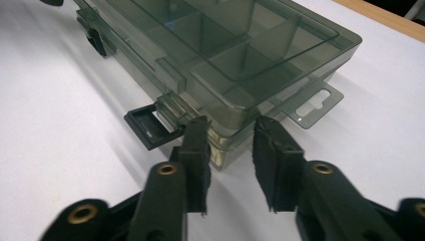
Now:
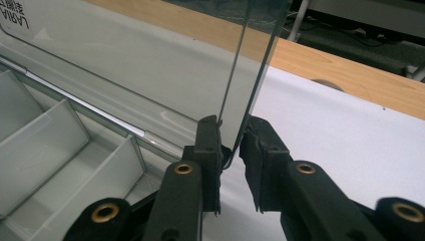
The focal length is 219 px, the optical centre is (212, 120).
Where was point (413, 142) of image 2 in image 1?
out of view
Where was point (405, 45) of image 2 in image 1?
out of view
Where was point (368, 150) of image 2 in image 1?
out of view
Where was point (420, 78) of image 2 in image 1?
out of view
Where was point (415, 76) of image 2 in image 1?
out of view
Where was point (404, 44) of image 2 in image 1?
out of view
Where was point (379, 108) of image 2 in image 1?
out of view
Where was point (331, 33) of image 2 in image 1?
out of view
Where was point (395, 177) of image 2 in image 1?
out of view
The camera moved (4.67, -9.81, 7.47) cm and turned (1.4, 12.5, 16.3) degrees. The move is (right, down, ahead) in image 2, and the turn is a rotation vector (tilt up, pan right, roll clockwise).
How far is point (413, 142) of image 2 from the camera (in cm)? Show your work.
In image 1: out of view, so can't triangulate
Depth by eye: about 17.4 cm
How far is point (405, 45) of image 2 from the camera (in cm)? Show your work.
In image 1: out of view, so can't triangulate
Depth by eye: about 156.4 cm
